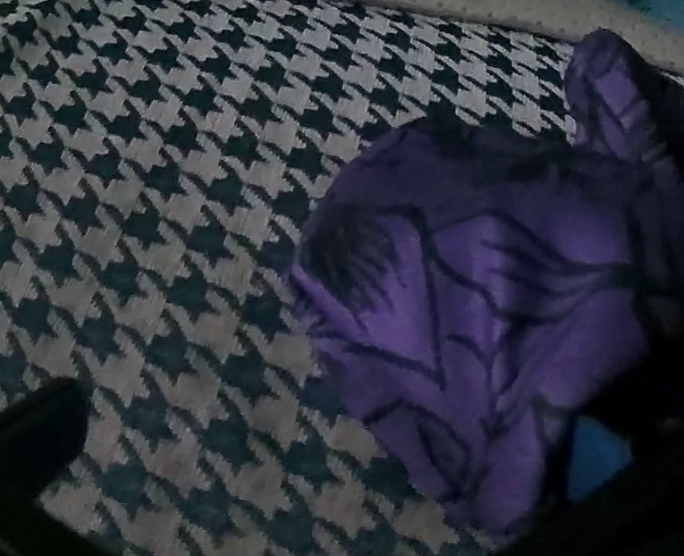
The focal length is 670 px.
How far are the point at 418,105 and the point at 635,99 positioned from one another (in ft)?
0.301

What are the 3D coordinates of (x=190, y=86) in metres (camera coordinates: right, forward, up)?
(-0.062, 0.260, 0.078)

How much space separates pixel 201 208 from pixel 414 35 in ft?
0.459

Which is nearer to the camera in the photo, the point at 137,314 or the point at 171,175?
the point at 137,314

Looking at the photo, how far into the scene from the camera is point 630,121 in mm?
207

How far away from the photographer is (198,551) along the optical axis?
0.547ft

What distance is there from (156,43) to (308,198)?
109 mm

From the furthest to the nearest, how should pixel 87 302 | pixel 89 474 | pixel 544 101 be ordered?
1. pixel 544 101
2. pixel 87 302
3. pixel 89 474

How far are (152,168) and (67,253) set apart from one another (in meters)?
0.046

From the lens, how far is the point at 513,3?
305 millimetres

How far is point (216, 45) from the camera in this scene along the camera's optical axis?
276mm

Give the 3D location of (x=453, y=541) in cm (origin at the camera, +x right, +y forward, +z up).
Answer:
(3.2, 17.8, -7.5)

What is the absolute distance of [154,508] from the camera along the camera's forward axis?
0.172 m

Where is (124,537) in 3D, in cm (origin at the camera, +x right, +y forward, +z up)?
(-5.8, 16.5, -7.2)

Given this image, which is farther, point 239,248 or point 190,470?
point 239,248

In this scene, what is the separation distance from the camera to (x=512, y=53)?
0.978 ft

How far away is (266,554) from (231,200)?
12.1cm

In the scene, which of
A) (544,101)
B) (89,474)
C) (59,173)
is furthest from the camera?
(544,101)

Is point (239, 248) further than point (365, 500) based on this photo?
Yes

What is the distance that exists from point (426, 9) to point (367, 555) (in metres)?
0.248

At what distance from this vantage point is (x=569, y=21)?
0.998ft

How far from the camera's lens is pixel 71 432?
0.394 feet

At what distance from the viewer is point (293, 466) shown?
0.185 meters
